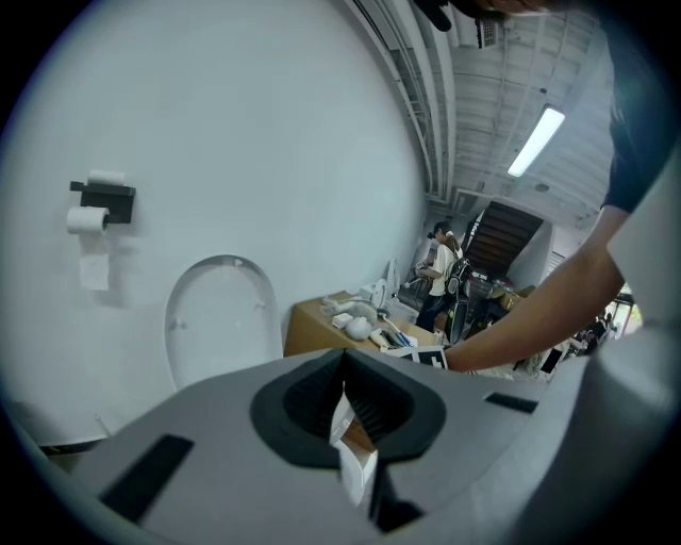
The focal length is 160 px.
How far off is the surface at (x=219, y=294) from whoever took this picture? No need to be exact.
Answer: Looks like 37 centimeters.
Do you think the surface at (x=415, y=202) or the surface at (x=202, y=251) is closer to the camera?
Answer: It's the surface at (x=202, y=251).
Quick sanity check: the surface at (x=297, y=223) more than 110 centimeters out from the camera? (Y/N)
Answer: N
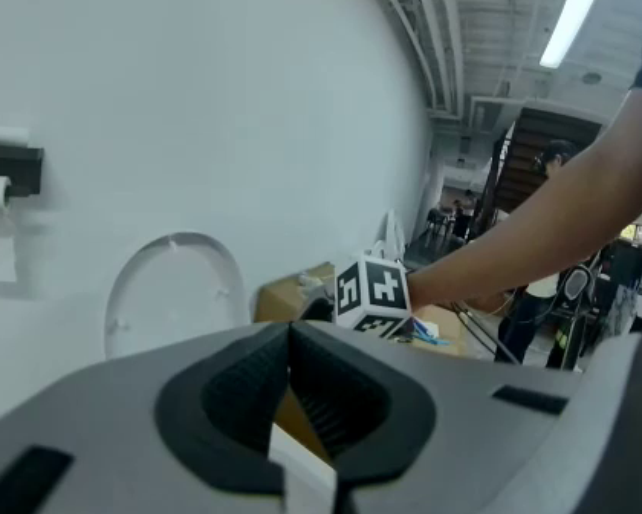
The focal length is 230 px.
How far off is the surface at (x=248, y=94) from whoever took this picture? No need to be exact.
Answer: Looks like 56 centimeters.
Do you think the surface at (x=295, y=118) or the surface at (x=427, y=77) is closer to the camera?
Answer: It's the surface at (x=295, y=118).
Quick sanity check: the surface at (x=309, y=271) more than 200 centimeters out from the camera? (Y/N)
Answer: N
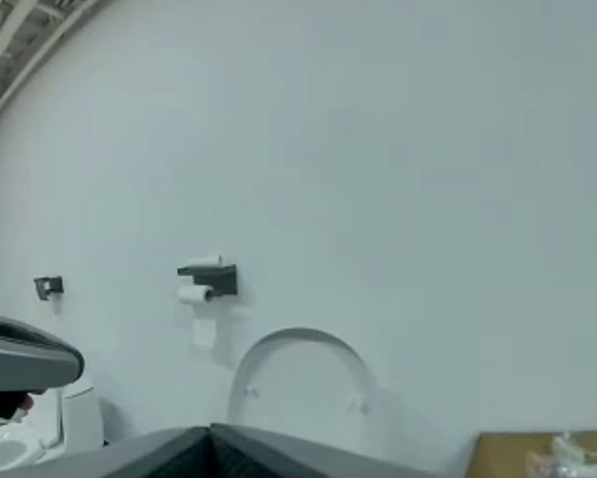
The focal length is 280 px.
How far off is the surface at (x=297, y=341) from whoever took this picture? No need to be exact.
Answer: Looks like 62 centimeters.
Do you think the surface at (x=74, y=282) or the surface at (x=431, y=95) is closer to the camera?
Answer: It's the surface at (x=431, y=95).
Quick sanity check: the surface at (x=159, y=409) more than 200 centimeters out from the camera? (Y/N)
Answer: N
